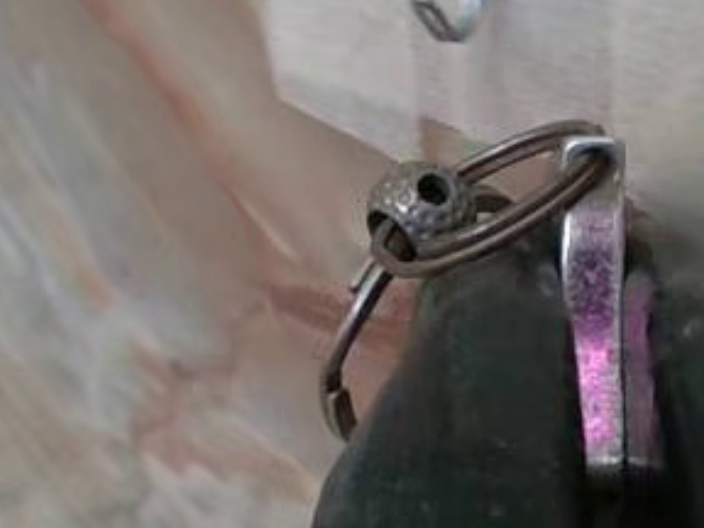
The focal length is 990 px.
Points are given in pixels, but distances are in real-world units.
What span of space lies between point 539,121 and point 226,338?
145 millimetres

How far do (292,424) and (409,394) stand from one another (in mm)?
188

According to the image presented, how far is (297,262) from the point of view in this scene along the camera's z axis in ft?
0.662

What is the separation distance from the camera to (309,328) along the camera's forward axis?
215 millimetres

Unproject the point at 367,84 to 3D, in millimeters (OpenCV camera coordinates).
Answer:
(3, -27, 150)

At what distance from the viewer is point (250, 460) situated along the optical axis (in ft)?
0.957

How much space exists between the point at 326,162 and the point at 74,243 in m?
0.151

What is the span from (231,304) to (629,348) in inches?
6.43

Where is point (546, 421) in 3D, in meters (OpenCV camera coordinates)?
(0.013, 0.010, 0.064)

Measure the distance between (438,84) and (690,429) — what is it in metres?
0.082

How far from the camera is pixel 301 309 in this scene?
21.2cm

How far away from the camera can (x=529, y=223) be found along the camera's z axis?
0.097 m

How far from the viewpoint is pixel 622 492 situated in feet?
0.226

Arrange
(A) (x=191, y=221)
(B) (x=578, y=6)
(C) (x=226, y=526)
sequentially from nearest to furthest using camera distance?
1. (B) (x=578, y=6)
2. (A) (x=191, y=221)
3. (C) (x=226, y=526)

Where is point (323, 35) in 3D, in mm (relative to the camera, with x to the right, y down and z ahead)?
(-4, -35, 152)

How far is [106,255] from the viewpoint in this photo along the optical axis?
286 millimetres

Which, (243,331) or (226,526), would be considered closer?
(243,331)

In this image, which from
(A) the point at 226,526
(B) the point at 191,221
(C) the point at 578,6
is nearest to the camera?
(C) the point at 578,6

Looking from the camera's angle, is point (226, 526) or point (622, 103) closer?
point (622, 103)

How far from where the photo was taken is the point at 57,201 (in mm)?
292

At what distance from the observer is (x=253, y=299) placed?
0.749 ft

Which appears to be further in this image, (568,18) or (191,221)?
(191,221)

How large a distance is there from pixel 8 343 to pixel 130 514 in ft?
0.293
